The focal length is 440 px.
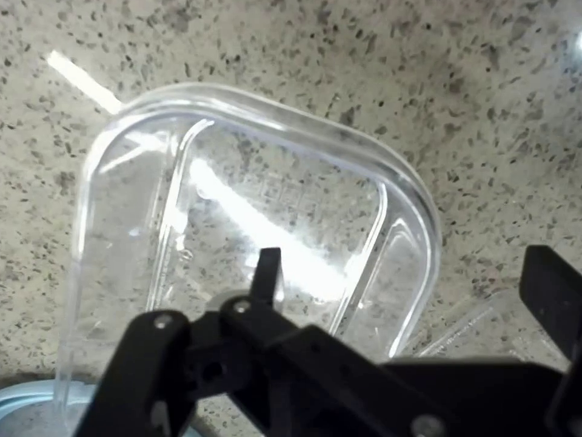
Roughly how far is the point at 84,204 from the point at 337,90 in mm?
135

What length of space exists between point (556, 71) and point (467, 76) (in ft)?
0.12

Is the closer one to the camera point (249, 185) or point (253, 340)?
point (253, 340)

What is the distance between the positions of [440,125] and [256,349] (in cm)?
13.3

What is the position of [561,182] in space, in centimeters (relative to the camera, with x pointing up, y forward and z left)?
(1.6, 19.1, -12.1)

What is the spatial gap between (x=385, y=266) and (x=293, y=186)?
0.199 feet

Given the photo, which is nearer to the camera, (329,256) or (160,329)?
(160,329)

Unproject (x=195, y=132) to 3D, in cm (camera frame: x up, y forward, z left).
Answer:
(3.9, 20.4, 4.3)

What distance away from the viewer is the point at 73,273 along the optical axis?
0.797 feet

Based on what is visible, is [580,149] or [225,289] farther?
[225,289]

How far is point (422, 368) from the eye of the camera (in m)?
0.09

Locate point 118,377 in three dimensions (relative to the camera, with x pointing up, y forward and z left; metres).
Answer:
(-0.032, 0.091, 0.034)

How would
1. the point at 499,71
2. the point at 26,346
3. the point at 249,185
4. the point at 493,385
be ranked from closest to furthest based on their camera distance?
the point at 493,385, the point at 499,71, the point at 249,185, the point at 26,346

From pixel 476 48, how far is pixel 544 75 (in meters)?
0.03

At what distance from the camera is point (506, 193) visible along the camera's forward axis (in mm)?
196

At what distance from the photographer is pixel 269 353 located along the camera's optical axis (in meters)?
0.09

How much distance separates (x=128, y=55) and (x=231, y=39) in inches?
1.78

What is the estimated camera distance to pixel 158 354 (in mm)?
98

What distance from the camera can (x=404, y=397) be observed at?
74 millimetres

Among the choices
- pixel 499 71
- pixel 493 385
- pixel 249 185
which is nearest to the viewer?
pixel 493 385

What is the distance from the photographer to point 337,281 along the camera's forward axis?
22.5 cm

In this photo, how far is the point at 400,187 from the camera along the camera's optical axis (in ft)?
0.66

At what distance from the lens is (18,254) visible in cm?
24.2
